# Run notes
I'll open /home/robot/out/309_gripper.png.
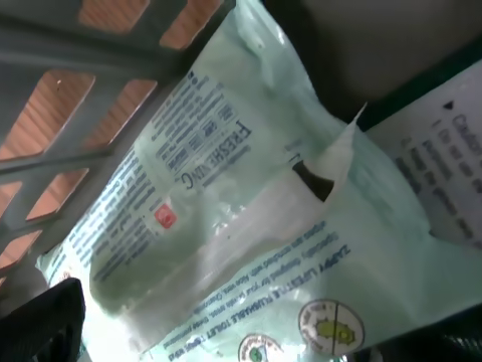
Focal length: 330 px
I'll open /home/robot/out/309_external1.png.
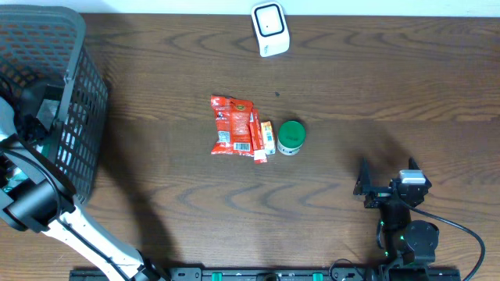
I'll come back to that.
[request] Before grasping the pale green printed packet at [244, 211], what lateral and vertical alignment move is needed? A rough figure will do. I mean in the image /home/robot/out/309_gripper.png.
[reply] Move the gripper 1 centimeter to the right and 3 centimeters up.
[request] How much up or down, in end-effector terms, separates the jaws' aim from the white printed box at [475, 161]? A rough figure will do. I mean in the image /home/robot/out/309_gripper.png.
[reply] Around 4 centimeters up, I think.
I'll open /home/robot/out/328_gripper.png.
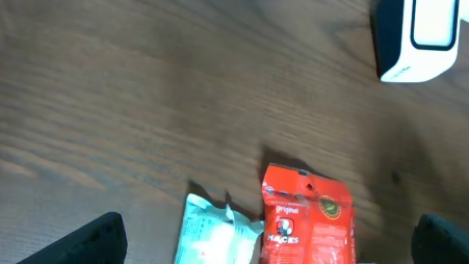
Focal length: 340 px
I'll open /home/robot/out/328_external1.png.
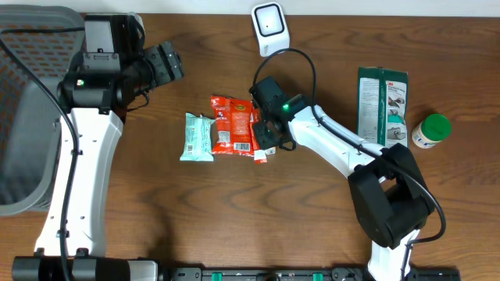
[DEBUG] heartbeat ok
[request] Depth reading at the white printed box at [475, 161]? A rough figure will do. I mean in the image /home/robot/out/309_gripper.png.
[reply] Approximately 7 centimeters.
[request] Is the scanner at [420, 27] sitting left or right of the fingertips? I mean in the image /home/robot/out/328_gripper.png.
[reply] From what I can see, right.
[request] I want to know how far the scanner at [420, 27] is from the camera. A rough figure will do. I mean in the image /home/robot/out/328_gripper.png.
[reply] It's roughly 40 centimeters from the lens.
